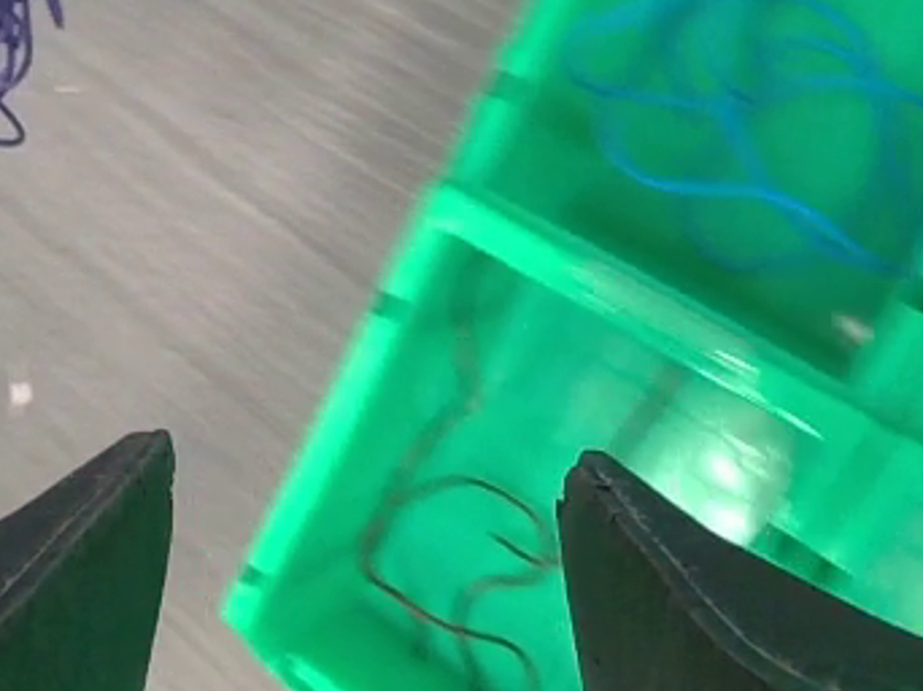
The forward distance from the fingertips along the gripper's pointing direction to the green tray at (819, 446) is 1.9 inches.
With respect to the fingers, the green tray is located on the right.
